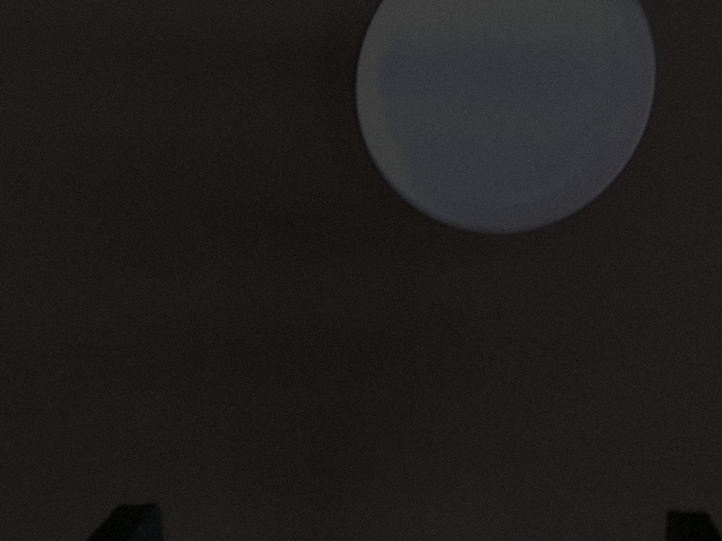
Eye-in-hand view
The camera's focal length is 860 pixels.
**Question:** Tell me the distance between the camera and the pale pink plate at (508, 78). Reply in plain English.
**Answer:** The z-distance from the camera to the pale pink plate at (508, 78) is 522 mm.

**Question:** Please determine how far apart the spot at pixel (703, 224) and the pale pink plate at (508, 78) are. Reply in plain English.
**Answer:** The pale pink plate at (508, 78) lies at a distance from the spot at pixel (703, 224) of about 177 mm.

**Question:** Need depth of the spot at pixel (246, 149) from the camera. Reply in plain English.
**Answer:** The depth of the spot at pixel (246, 149) is 537 mm.

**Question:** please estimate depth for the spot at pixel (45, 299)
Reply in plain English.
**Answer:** In camera coordinates, the spot at pixel (45, 299) has a depth of 572 mm.

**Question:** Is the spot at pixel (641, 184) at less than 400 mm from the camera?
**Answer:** No.

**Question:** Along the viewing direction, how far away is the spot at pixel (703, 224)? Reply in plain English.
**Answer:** The estimated depth of the spot at pixel (703, 224) from the camera is 569 mm.

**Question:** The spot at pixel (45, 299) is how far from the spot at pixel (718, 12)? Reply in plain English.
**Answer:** The 3D distance between the spot at pixel (718, 12) and the spot at pixel (45, 299) comes to 465 mm.

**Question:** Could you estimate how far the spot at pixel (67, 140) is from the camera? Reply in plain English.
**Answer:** The distance from the camera to the spot at pixel (67, 140) is 531 mm.

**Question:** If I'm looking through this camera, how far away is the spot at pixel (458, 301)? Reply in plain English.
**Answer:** The z-distance from the camera to the spot at pixel (458, 301) is 586 mm.

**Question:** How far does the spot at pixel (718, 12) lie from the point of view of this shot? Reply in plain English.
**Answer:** The spot at pixel (718, 12) lies at roughly 510 mm from the camera.

